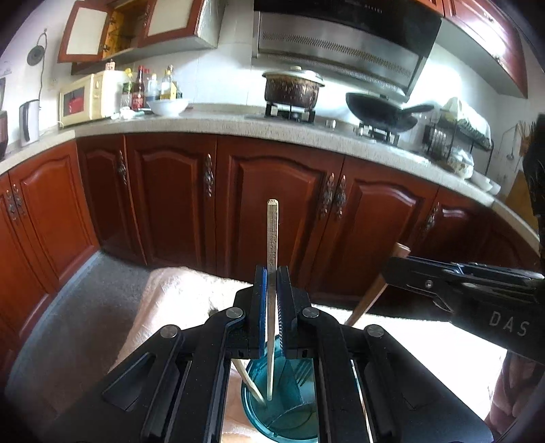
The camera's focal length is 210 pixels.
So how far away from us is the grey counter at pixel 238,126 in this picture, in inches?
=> I'd say 22 inches.
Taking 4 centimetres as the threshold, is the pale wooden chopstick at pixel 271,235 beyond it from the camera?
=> yes
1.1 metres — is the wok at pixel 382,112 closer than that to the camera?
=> yes
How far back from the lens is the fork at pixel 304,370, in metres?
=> Roughly 0.19 metres.
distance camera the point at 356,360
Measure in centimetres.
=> 6 centimetres, roughly.
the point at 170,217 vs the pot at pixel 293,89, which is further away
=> It's the point at 170,217.
